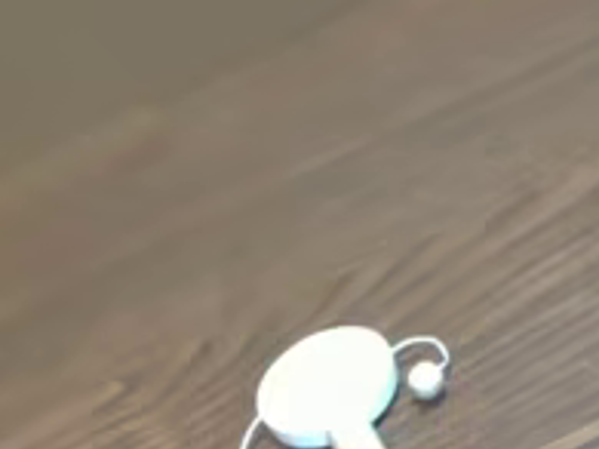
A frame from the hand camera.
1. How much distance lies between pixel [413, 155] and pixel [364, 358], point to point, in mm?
131 millimetres.
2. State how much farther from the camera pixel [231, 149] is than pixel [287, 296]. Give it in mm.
113 millimetres.
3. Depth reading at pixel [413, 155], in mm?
455 millimetres.
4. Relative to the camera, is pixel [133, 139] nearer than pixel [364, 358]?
No.
